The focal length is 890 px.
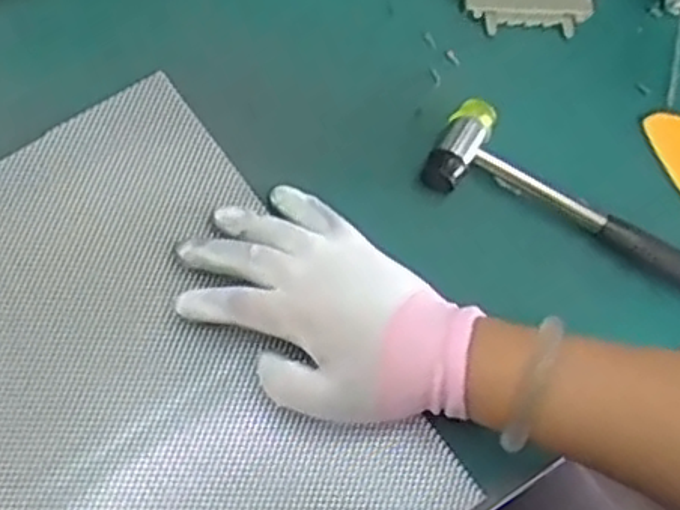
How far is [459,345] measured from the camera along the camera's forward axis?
49.5 cm

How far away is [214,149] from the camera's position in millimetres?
567

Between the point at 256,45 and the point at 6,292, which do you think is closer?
the point at 6,292

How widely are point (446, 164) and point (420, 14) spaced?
0.400ft

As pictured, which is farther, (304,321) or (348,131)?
(348,131)

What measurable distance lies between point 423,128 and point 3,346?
0.30 metres

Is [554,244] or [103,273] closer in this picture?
[103,273]

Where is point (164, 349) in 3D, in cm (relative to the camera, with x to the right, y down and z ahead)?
(-10.4, 5.6, 51.7)

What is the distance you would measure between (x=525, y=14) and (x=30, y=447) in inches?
17.02

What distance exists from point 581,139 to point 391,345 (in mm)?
233

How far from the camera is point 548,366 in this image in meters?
0.48

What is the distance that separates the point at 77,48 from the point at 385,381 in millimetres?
315

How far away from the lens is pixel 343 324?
492 mm

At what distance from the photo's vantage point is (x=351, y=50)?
2.022 ft

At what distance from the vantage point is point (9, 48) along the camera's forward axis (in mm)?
584

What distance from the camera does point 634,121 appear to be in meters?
0.63

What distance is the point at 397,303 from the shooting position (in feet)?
1.64

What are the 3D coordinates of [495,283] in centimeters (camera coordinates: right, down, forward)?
(10.3, 2.0, 62.7)

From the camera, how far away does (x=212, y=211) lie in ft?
1.80

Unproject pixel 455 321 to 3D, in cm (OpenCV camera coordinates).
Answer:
(6.2, 3.7, 50.7)

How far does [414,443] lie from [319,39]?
27.9cm
